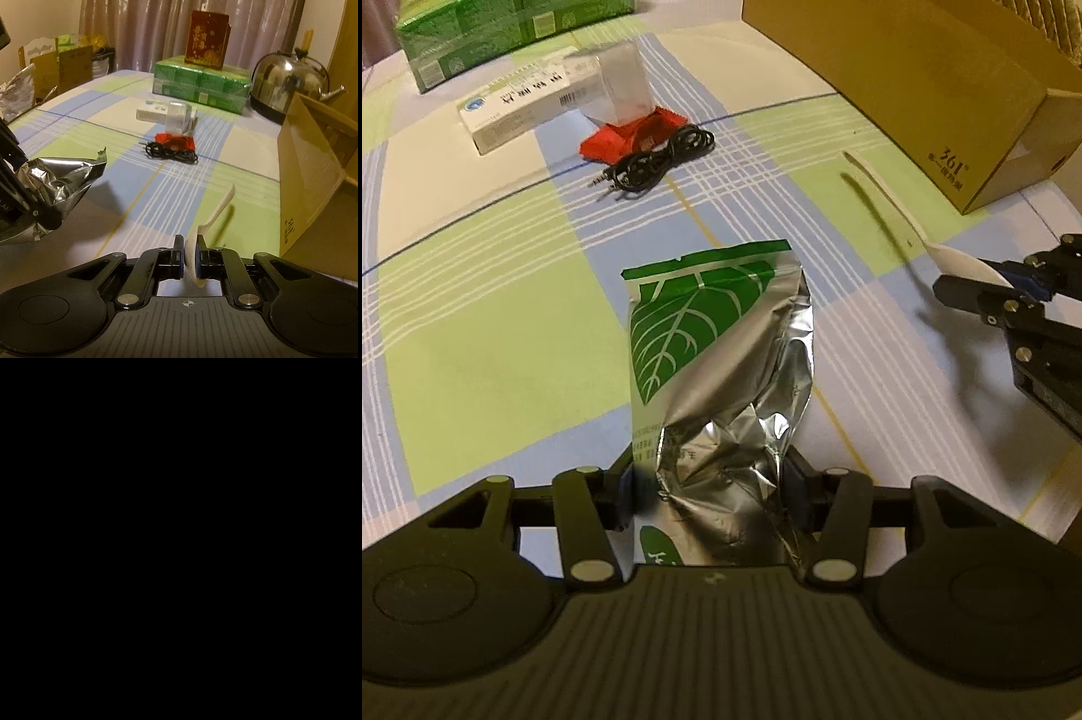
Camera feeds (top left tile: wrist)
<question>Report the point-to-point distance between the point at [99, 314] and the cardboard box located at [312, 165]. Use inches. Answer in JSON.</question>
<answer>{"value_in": 9.2}</answer>
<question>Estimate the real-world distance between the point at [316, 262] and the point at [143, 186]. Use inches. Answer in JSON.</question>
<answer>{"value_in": 9.4}</answer>
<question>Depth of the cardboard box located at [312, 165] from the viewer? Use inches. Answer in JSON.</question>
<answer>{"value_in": 7.7}</answer>
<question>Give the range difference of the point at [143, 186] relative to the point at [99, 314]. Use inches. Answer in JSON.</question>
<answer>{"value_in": 9.0}</answer>
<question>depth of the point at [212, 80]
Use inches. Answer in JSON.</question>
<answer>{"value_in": 18.9}</answer>
